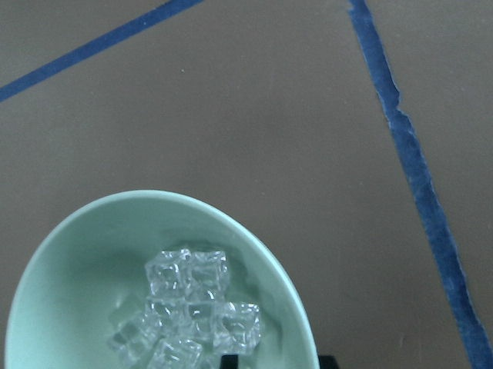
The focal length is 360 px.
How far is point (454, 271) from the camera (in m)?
0.155
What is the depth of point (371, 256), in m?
0.165
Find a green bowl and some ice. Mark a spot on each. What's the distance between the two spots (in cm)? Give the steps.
Green bowl: at (86, 268), depth ≈ 17.1 cm
Ice: at (236, 334), depth ≈ 17.5 cm
Difference across the image ≈ 7.9 cm
Depth difference = 17.5 - 17.1 = 0.4 cm
Distance = sqrt(difference across the image^2 + depth difference^2) = sqrt(7.9^2 + 0.4^2) = 7.9 cm
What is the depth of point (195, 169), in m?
0.196
